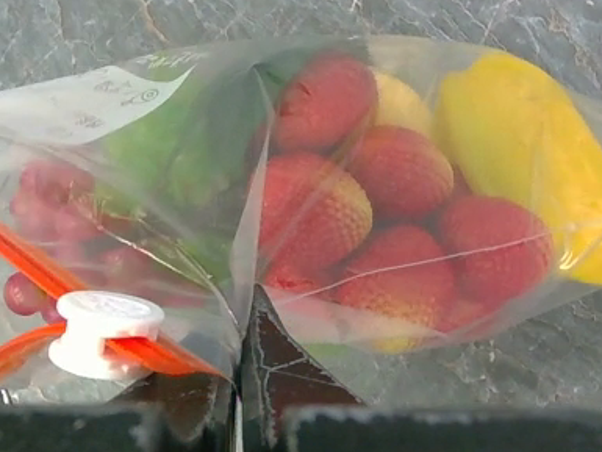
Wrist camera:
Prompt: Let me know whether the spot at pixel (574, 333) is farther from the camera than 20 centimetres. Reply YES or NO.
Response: YES.

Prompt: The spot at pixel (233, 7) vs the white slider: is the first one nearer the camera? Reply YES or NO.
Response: NO.

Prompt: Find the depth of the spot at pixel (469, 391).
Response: Its depth is about 31.9 centimetres.

